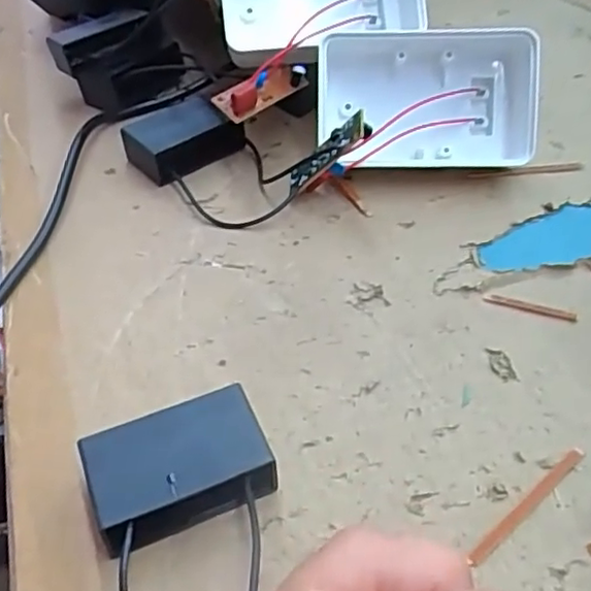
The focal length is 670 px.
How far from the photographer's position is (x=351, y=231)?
0.27 m

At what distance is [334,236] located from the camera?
26.8 cm

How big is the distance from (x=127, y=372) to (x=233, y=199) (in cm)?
9.8

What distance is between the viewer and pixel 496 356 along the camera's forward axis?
0.22 meters

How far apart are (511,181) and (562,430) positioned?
0.13 metres

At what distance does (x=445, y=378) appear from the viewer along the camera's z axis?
218 mm

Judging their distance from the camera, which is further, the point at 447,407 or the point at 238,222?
the point at 238,222

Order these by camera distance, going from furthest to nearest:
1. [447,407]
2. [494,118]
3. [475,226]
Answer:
[494,118] → [475,226] → [447,407]

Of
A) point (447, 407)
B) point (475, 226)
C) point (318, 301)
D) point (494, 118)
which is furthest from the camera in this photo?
point (494, 118)

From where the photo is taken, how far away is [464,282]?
0.814ft

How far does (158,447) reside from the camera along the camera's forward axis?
0.602 feet

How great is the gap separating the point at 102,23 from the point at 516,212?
8.81 inches

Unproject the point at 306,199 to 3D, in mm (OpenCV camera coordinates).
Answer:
(5, -41, 286)

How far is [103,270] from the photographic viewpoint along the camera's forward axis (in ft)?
0.84

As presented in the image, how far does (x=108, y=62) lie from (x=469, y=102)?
173 mm

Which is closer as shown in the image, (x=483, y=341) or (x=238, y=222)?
(x=483, y=341)

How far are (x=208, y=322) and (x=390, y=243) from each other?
0.08 meters

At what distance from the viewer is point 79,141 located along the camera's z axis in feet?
1.02

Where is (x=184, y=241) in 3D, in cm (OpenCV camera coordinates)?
(-4.5, -2.2, 26.7)

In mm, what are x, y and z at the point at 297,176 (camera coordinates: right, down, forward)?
(1, -49, 275)

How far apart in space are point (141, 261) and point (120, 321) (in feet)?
0.10

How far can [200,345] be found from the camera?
0.753 ft

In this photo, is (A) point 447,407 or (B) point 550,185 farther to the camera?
(B) point 550,185
